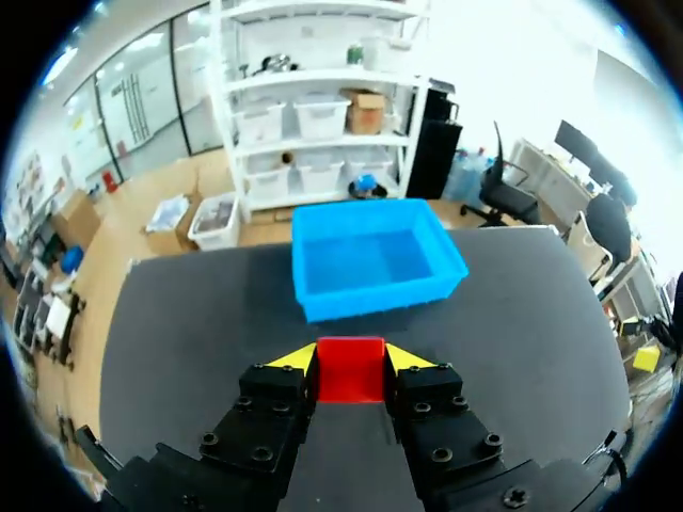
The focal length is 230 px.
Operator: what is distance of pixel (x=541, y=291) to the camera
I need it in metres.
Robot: around 0.351 metres
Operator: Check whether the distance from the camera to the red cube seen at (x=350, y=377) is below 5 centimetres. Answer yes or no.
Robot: no
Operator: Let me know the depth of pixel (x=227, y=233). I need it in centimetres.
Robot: around 119.6 centimetres
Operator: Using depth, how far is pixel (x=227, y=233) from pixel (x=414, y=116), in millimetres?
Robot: around 1313 millimetres
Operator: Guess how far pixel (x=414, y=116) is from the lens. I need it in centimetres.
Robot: around 110.2 centimetres
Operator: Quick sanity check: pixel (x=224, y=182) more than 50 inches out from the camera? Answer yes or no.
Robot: yes
